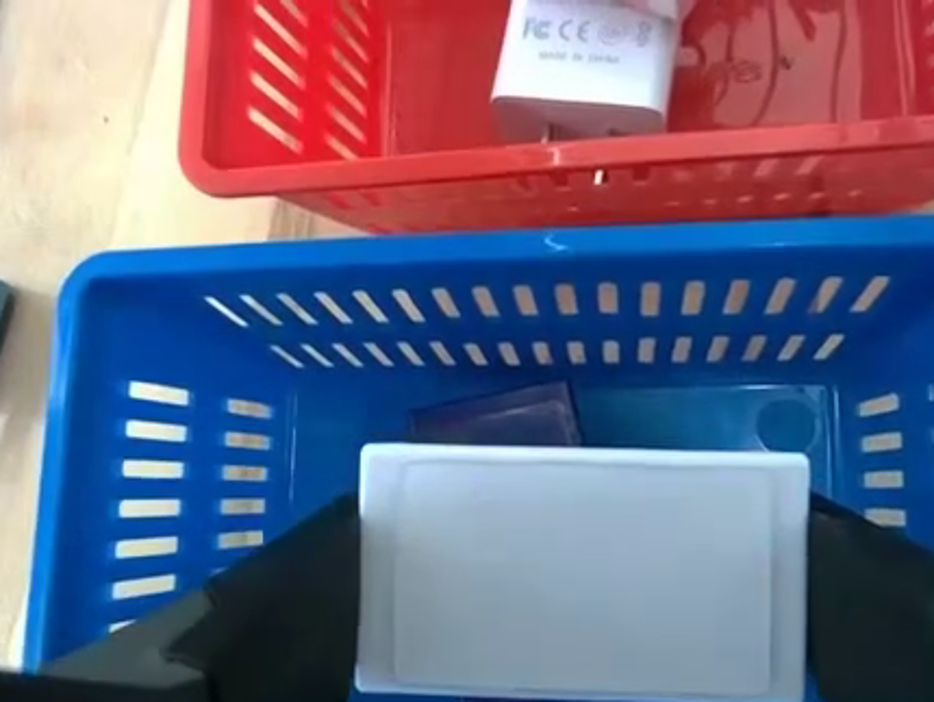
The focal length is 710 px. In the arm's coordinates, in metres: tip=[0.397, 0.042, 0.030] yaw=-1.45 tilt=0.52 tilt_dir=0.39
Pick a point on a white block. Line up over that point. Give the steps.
White block: pixel (576, 570)
Where the gripper would land: (577, 520)
Offset right in the image ≈ 0.000 m
Offset up in the image ≈ -0.006 m
Image right, in the arm's axes = (cos(yaw), sin(yaw)) = (cos(-1.45), sin(-1.45)) = (0.121, -0.993)
Image up, in the arm's axes = (-sin(yaw), cos(yaw)) = (0.993, 0.121)
Move = offset right * image right + offset up * image up = 0.000 * (0.121, -0.993) + (-0.006) * (0.993, 0.121) = (-0.006, -0.001) m
Goal = tip + move = (0.397, 0.042) + (-0.006, -0.001) = (0.391, 0.041) m
Length of the move = sqrt((-0.006)^2 + (-0.001)^2) = 0.006 m
Lined up before moving (within 0.02 m)? 0.006 < 0.02, so yes
